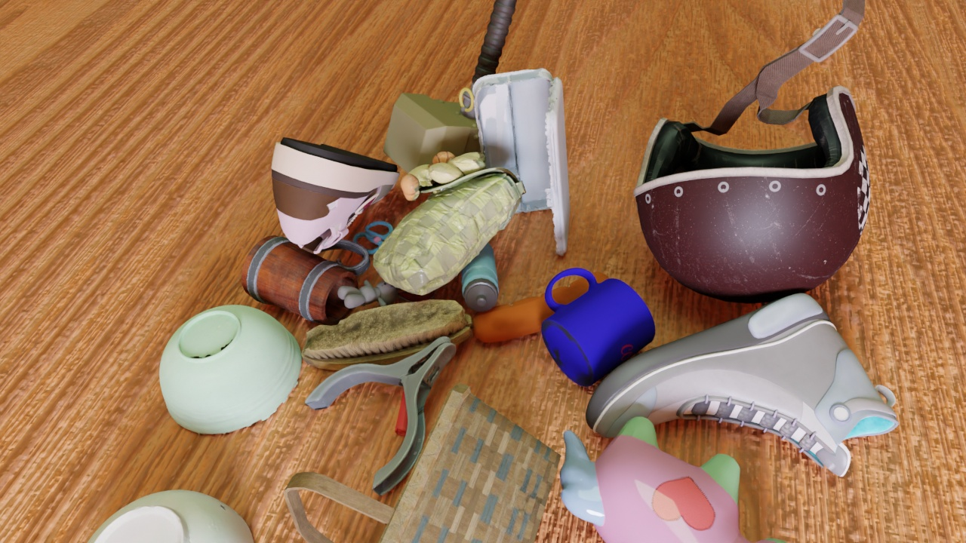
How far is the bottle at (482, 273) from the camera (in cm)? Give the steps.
Opposite edges: (486, 244), (492, 308)
True span ≈ 7.2 cm
Span in the image = sqrt((492 - 486)^2 + (308 - 244)^2) = 64 px
Focal length ≈ 690 px
Distance from the camera = focal length * true span / span in the image = 690 * 7.2 / 64 = 77.6 cm
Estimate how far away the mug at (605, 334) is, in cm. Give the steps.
Opposite edges: (556, 274), (621, 363)
True span ≈ 11.2 cm
Span in the image = sqrt((621 - 556)^2 + (363 - 274)^2) = 110 px
Distance from the camera = focal length * true span / span in the image = 690 * 11.2 / 110 = 70.3 cm
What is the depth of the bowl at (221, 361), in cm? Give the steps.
Opposite edges: (159, 369), (300, 369)
True span ≈ 15.2 cm
Span in the image = 300 - 159 = 141 px
Distance from the camera = focal length * true span / span in the image = 690 * 15.2 / 141 = 74.4 cm
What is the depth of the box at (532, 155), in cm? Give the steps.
Opposite edges: (536, 68), (557, 254)
True span ≈ 21.7 cm
Span in the image = sqrt((557 - 536)^2 + (254 - 68)^2) = 187 px
Distance from the camera = focal length * true span / span in the image = 690 * 21.7 / 187 = 80.1 cm
